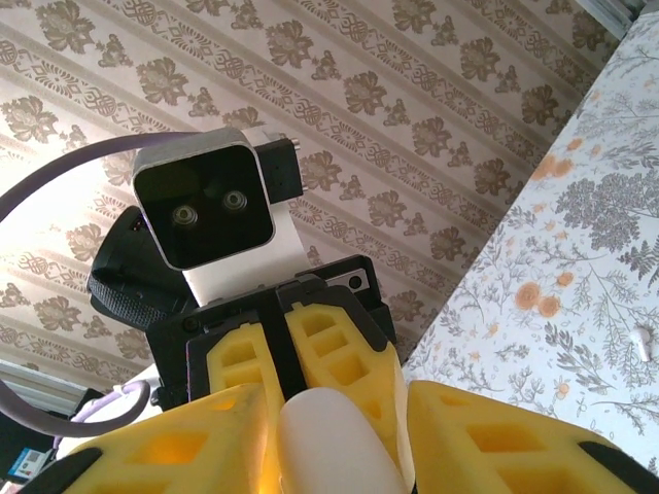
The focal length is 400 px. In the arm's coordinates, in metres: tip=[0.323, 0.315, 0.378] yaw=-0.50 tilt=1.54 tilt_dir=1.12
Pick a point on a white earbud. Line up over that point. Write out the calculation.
White earbud: pixel (639, 334)
Spot straight below the gripper: (376, 416)
Offset right in the image ~ 0.007 m
Offset up in the image ~ 0.226 m
Image right, in the arm's axes = (cos(yaw), sin(yaw)) = (cos(-0.50), sin(-0.50)) = (0.878, -0.479)
Image up, in the arm's axes = (-sin(yaw), cos(yaw)) = (0.479, 0.878)
Move = offset right * image right + offset up * image up = 0.007 * (0.878, -0.479) + 0.226 * (0.479, 0.878) = (0.114, 0.195) m
Goal = tip + move = (0.323, 0.315) + (0.114, 0.195) = (0.437, 0.510) m
Distance to move = sqrt(0.114**2 + 0.195**2) = 0.226 m
Already lined up (within 0.02 m)? 0.226 >= 0.02, so no
